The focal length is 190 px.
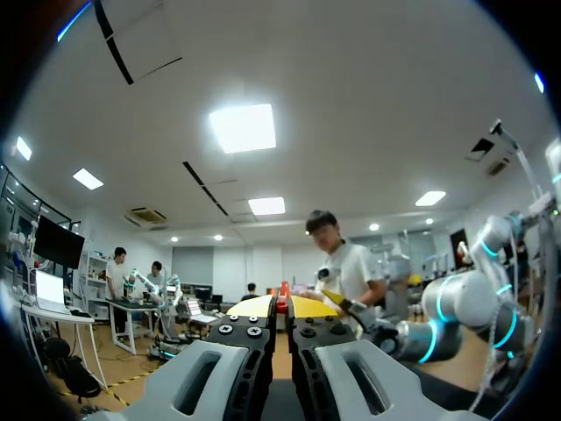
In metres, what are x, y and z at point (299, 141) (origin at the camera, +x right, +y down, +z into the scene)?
(0.161, -0.836, 1.944)

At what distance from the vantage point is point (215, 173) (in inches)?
92.29

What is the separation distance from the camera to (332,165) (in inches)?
93.52

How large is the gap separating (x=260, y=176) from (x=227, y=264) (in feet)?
11.950

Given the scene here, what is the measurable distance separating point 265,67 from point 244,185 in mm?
1824

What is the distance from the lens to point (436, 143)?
5.855 feet

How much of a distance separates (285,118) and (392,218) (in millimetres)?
3820

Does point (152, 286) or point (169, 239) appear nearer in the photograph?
point (152, 286)

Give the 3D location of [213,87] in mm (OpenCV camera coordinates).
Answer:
(-597, -1085, 1193)

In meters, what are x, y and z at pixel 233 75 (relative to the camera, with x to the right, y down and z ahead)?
(-0.409, -1.126, 1.127)

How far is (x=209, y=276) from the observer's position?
519.0 centimetres

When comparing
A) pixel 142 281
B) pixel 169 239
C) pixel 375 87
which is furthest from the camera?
pixel 169 239

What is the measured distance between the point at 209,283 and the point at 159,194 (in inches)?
137.76

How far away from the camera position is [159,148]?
1723 millimetres

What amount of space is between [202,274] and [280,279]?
246.8cm

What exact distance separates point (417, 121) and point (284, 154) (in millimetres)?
1690

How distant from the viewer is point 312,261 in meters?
4.969

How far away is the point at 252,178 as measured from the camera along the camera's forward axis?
2.564 meters

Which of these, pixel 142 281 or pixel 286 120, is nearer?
pixel 286 120

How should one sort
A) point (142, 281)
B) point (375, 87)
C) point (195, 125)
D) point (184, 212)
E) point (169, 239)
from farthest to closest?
point (169, 239) → point (184, 212) → point (142, 281) → point (195, 125) → point (375, 87)

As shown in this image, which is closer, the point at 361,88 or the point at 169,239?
the point at 361,88

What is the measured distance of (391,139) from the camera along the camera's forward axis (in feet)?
6.125

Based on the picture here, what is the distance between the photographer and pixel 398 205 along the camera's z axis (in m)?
3.676
